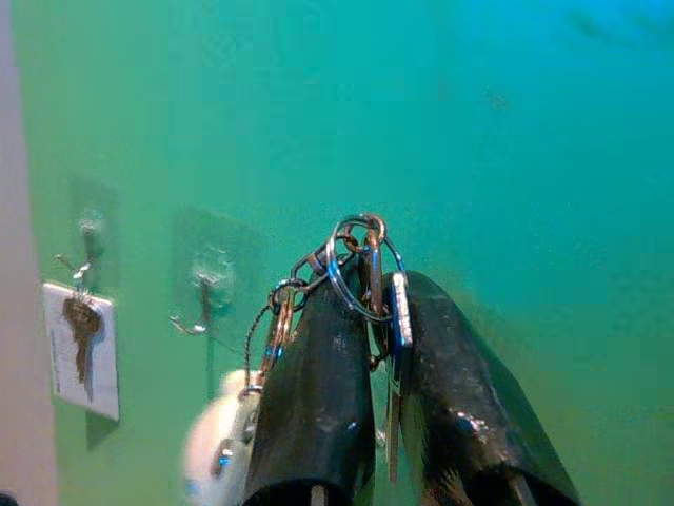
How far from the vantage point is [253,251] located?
0.562 feet

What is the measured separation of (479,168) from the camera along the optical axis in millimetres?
112

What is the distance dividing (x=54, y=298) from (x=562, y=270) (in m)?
0.283

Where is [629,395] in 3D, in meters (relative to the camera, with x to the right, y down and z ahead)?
(0.070, 0.035, 0.102)

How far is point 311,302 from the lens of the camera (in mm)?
83

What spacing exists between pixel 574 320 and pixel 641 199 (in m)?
0.032

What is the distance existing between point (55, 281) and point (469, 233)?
28.0 cm

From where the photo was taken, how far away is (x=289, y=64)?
0.141 meters

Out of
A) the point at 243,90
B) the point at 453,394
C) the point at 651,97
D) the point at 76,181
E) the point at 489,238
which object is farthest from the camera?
the point at 76,181

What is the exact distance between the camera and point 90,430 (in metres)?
0.303

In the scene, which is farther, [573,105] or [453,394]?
[573,105]

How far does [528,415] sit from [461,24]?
0.305ft

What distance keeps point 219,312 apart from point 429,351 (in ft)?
0.460

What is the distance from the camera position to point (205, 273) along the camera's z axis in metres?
0.191

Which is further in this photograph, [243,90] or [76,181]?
[76,181]

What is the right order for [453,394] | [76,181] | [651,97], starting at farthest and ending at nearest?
[76,181] > [651,97] > [453,394]

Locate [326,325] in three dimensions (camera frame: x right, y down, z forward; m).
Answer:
(-0.002, 0.013, 0.075)

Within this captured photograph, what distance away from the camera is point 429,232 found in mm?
124

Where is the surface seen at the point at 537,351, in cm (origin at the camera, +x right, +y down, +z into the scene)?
(5.2, 2.7, 11.1)

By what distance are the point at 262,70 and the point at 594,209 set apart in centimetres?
11.2

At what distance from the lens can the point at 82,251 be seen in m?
0.253

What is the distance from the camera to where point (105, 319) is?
24.9 cm

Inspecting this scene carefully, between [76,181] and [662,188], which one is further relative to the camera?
[76,181]
